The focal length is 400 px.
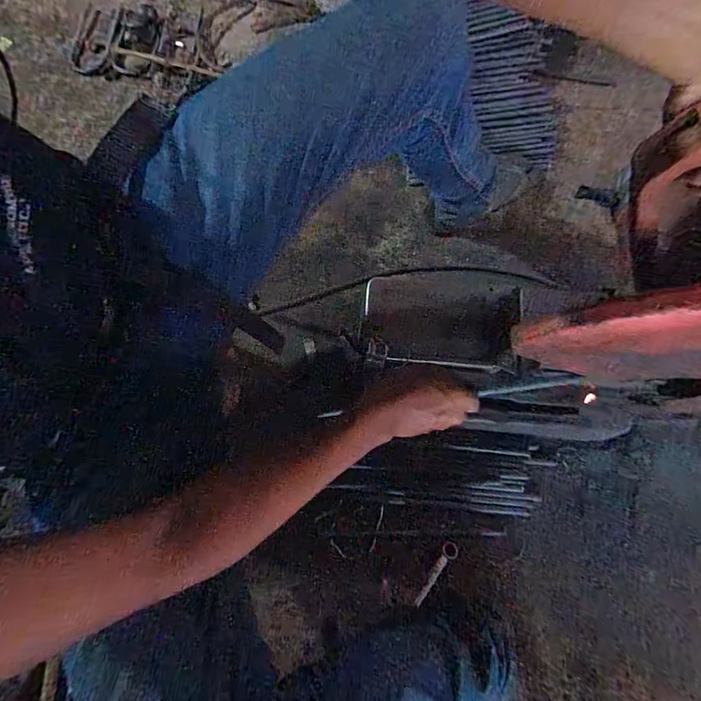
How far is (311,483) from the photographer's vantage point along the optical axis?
386 mm

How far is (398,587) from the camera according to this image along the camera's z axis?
0.61 metres

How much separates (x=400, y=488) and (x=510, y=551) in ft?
0.67

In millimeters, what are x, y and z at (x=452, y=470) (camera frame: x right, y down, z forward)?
(174, 207, 708)

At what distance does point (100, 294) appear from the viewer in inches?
14.73

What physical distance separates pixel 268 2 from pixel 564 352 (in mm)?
381

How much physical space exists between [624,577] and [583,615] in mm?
94

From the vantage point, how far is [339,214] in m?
0.84

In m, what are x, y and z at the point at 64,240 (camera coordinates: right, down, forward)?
(-0.264, -0.102, 0.354)

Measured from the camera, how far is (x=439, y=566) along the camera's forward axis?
648 mm

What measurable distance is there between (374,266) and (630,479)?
59.7cm

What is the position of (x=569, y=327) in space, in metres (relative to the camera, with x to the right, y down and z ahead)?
(0.171, -0.019, 0.327)

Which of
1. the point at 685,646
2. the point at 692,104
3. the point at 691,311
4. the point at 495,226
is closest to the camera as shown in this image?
the point at 692,104

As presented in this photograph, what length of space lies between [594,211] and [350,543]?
819mm

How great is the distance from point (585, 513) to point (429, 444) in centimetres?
28.4

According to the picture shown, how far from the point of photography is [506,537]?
2.260 feet

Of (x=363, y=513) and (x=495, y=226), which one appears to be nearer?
(x=363, y=513)

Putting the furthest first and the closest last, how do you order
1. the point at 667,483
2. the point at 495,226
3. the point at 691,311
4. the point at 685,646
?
the point at 495,226
the point at 667,483
the point at 685,646
the point at 691,311

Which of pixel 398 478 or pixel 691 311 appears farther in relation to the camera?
pixel 398 478

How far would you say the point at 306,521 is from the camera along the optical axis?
668 mm

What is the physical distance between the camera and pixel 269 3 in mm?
323

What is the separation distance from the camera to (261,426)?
0.41 meters
